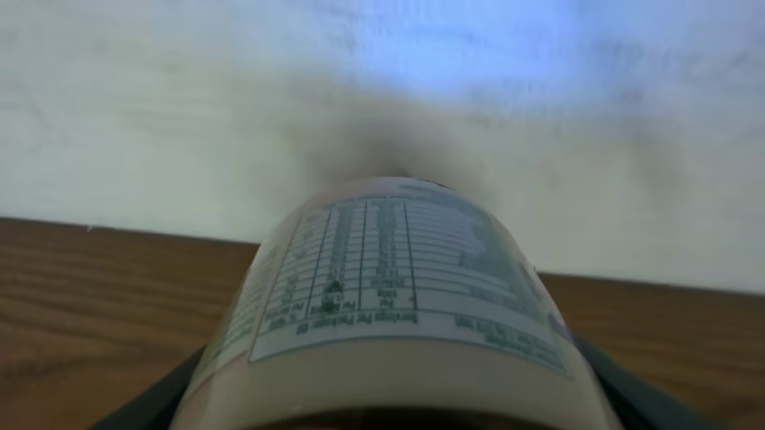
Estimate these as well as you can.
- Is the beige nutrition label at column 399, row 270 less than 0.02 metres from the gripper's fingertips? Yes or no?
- no
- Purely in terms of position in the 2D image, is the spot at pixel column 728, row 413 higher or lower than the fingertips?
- lower
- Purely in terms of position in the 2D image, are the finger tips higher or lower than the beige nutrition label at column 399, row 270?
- lower
